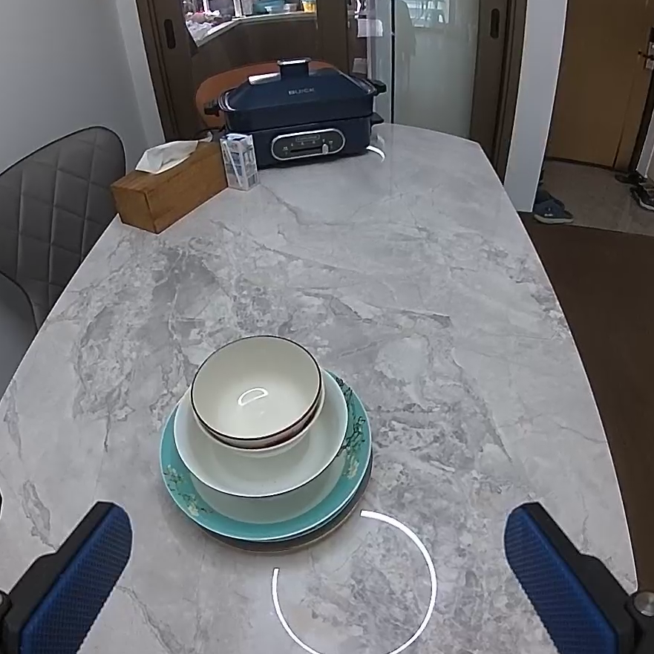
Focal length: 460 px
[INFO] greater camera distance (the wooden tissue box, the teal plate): The wooden tissue box.
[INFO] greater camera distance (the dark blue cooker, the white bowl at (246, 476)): The dark blue cooker.
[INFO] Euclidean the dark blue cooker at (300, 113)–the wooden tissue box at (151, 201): 0.357 meters.
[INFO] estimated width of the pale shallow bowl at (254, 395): 0.121 meters.
